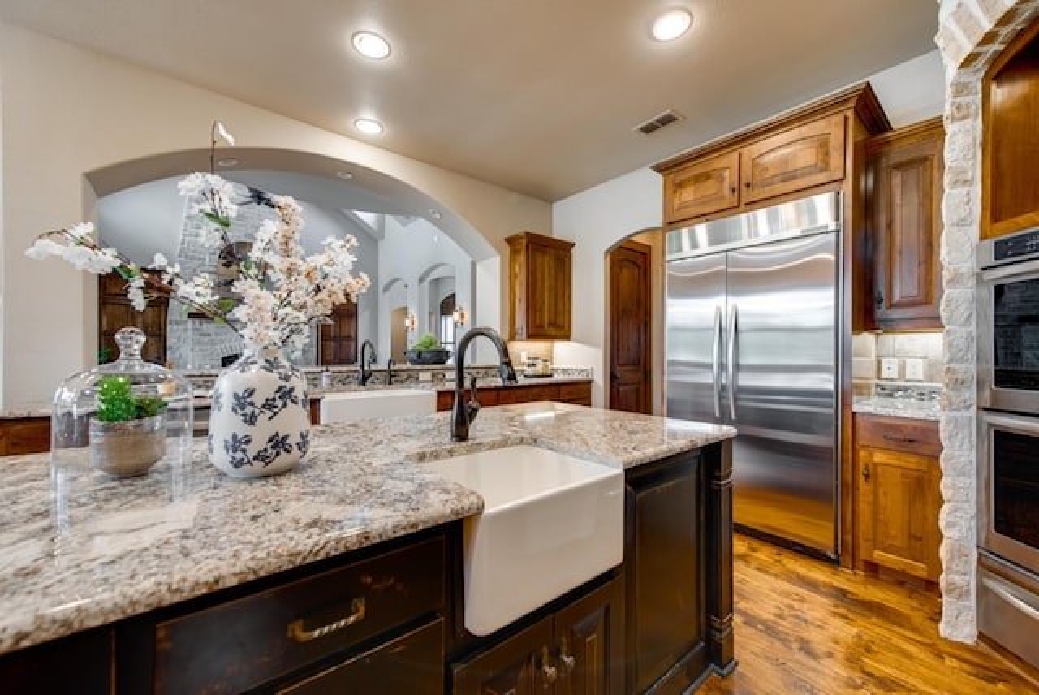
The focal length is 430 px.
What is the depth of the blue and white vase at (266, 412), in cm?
98.4
